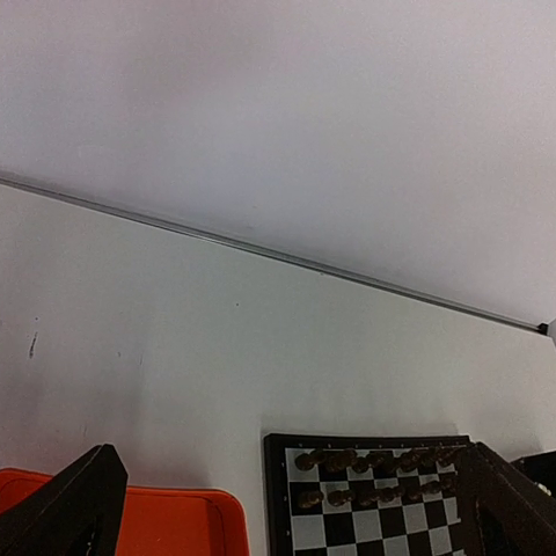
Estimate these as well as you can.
Gripper needs to face the orange tray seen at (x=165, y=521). What's the shift across and up/down? You'd go 0.10 m left and 0.20 m down.
What lateral correction lines the TCP up with the small square chessboard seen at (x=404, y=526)? 0.12 m right to line up with the small square chessboard.
How far away does the orange tray sit from the point where this was shot? Somewhere near 0.26 m.
How much reach is still needed along the approach axis to get level with the small square chessboard? Around 0.13 m forward.
Tell me whether the small square chessboard is above or below the gripper axis in the wrist view, and how far. That's 0.29 m down, gripper frame.
